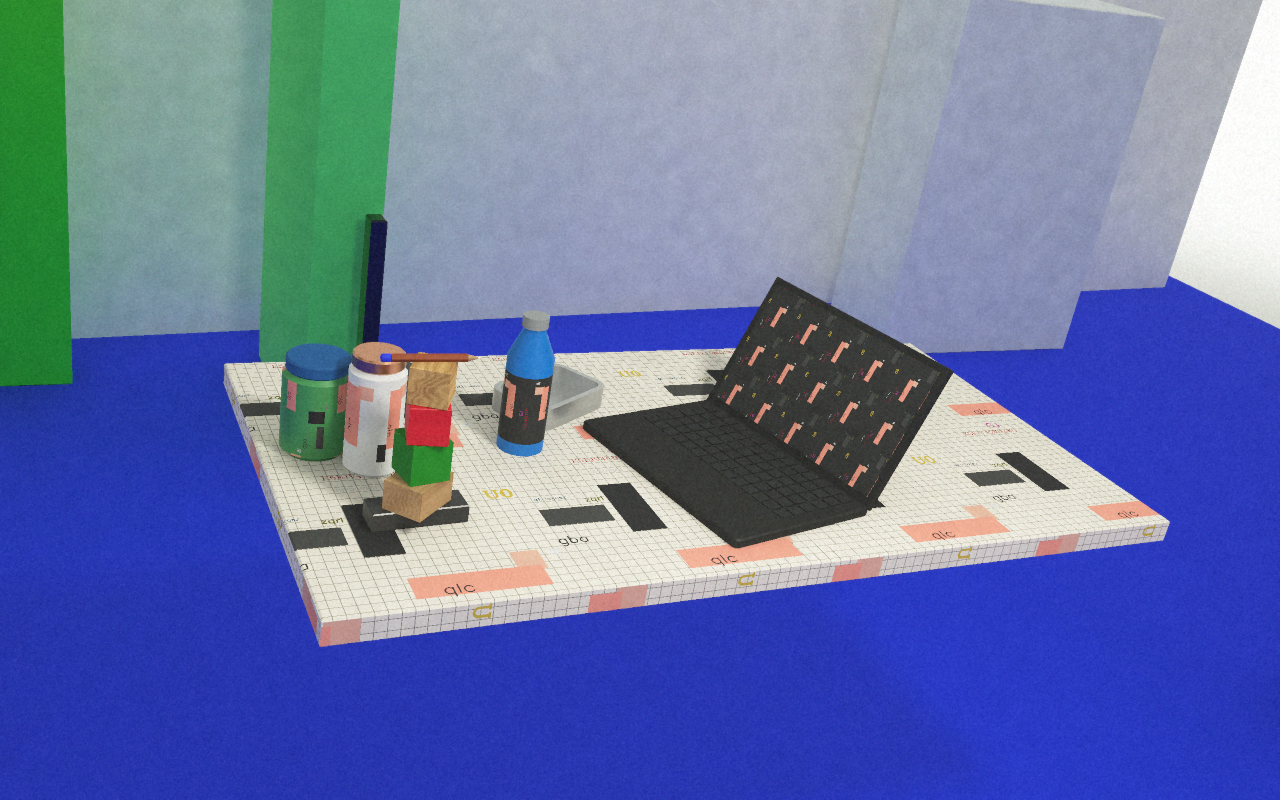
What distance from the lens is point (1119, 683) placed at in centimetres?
284.1

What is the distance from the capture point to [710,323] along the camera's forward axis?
4500 millimetres

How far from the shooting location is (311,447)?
4.551ft

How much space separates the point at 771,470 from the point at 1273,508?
113.22 inches

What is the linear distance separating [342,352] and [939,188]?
321.3 cm

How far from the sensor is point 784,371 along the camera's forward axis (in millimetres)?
1618

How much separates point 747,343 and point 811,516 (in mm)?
312

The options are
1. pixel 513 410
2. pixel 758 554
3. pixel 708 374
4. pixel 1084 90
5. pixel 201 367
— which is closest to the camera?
pixel 758 554

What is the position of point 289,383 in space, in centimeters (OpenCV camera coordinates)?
(-37.0, -1.7, 136.5)

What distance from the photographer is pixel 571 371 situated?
1663 millimetres

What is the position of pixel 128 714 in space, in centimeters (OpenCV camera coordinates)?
(-89.4, 55.0, 225.8)

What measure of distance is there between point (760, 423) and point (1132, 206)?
14.547 ft

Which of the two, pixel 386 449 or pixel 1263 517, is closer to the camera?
pixel 386 449

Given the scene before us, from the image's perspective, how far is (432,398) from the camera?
1.247 metres

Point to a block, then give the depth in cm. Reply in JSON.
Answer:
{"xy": [427, 426], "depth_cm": 125.7}

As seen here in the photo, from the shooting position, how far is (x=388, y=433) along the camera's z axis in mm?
1367

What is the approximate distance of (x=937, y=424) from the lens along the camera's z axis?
5.794ft

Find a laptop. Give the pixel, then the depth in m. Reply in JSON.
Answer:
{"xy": [785, 424], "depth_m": 1.593}

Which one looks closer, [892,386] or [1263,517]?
[892,386]
